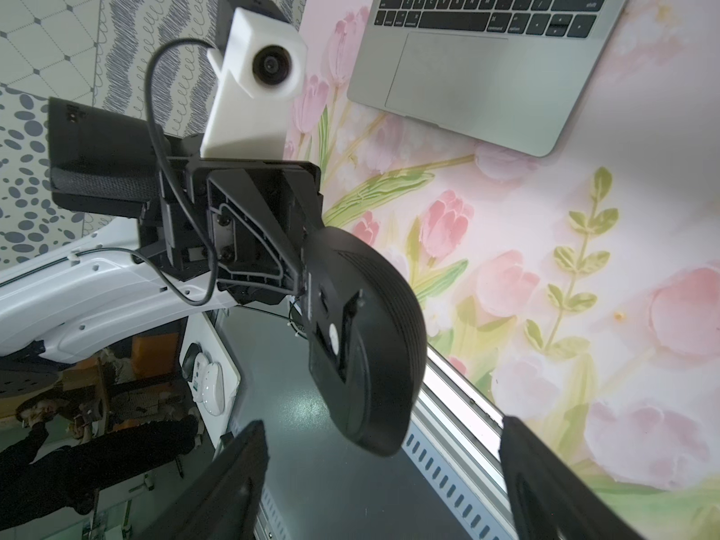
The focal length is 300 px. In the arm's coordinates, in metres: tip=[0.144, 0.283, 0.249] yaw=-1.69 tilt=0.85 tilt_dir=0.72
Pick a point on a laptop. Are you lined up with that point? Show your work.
Laptop: at (482, 68)
Spot straight below the gripper: (383, 436)
Error right in the picture ≈ -0.055 m (as if seen from straight overhead; perspective puts the point's pixel right of the landing spot)
Error up in the picture ≈ 0.254 m
Picture right, in the arm's axes = (cos(yaw), sin(yaw)) = (cos(-1.69), sin(-1.69)) = (-0.119, -0.993)
Picture up, in the arm's axes = (-sin(yaw), cos(yaw)) = (0.993, -0.119)
Move = error right × picture right + error up × picture up = -0.055 × (-0.119, -0.993) + 0.254 × (0.993, -0.119) = (0.259, 0.024) m
New position = tip + move = (0.144, 0.283) + (0.259, 0.024) = (0.403, 0.307) m
Length of the move = √(0.259² + 0.024²) = 0.260 m
Lined up (within 0.02 m)? 0.260 ≥ 0.02, so no
